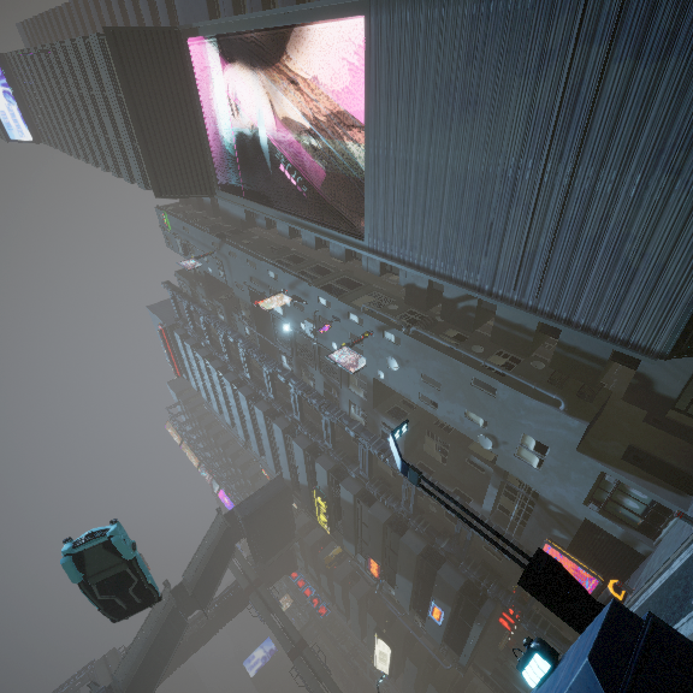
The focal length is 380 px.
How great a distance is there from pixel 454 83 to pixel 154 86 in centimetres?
2044

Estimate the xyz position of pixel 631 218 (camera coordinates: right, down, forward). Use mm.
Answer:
(7741, -3480, 10250)

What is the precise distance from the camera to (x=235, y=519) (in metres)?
39.1

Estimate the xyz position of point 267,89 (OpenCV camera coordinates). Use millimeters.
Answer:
(-8698, -28460, 43180)

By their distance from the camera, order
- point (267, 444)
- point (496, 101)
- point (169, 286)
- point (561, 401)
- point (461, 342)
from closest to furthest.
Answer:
point (496, 101)
point (561, 401)
point (461, 342)
point (267, 444)
point (169, 286)

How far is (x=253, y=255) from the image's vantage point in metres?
30.8

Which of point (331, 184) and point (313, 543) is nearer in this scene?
point (331, 184)

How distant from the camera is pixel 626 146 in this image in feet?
31.9

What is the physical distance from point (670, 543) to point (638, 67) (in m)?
15.3

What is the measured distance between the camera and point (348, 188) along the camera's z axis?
34.1 meters

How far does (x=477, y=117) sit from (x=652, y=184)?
215 inches

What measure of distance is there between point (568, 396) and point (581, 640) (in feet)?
44.0

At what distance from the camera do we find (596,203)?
10.7 m

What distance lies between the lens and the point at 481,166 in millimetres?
12707

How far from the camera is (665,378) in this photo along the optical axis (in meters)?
13.8

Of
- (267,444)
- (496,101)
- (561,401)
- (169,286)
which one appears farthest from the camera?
(169,286)

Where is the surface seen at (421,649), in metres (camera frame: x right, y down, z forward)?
(8.17, 32.81, 41.26)

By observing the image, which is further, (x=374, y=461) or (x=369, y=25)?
(x=374, y=461)

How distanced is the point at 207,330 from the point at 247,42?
31.7m

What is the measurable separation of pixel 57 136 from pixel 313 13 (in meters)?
41.7

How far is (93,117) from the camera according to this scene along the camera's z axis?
101 feet

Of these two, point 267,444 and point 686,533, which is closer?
point 686,533

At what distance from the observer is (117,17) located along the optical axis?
111 feet
